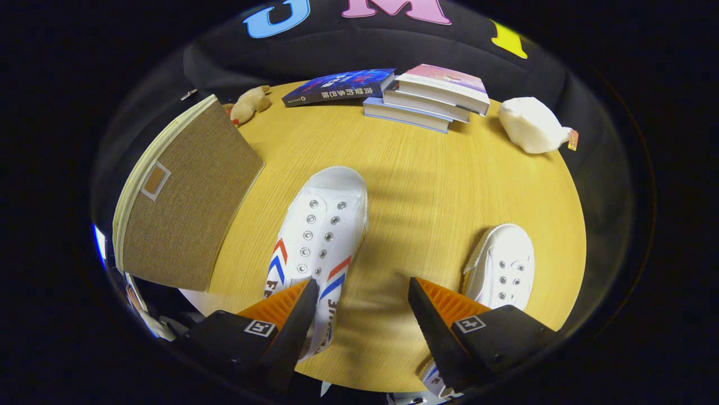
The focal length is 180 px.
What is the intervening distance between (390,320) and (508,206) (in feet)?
0.749

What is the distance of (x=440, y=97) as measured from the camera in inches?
9.16

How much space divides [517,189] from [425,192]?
164mm

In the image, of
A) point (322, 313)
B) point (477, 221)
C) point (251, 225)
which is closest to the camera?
point (322, 313)

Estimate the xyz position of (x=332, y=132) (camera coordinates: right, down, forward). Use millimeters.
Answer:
(-59, -163, 309)

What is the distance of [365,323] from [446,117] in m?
0.364

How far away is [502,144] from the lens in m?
0.267

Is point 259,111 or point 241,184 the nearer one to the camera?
point 241,184

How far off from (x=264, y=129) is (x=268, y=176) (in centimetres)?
19.1

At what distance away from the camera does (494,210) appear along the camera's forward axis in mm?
204

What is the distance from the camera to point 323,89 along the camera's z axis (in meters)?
0.315

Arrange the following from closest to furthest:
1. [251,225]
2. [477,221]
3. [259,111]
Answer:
[477,221], [251,225], [259,111]

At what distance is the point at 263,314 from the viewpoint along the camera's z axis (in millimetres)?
82

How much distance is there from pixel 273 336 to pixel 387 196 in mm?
204

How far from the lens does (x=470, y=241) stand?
18.8cm

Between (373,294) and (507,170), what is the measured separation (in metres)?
0.297

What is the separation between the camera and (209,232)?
189 mm

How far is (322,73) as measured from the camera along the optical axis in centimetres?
52.6

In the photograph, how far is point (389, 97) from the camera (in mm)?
273

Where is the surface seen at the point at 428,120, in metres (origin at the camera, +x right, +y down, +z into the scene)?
(0.116, -0.184, 0.280)

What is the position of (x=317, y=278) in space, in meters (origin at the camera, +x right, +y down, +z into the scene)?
(-0.041, 0.068, 0.146)

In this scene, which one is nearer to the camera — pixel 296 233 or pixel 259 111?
pixel 296 233

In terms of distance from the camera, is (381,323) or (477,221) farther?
(477,221)
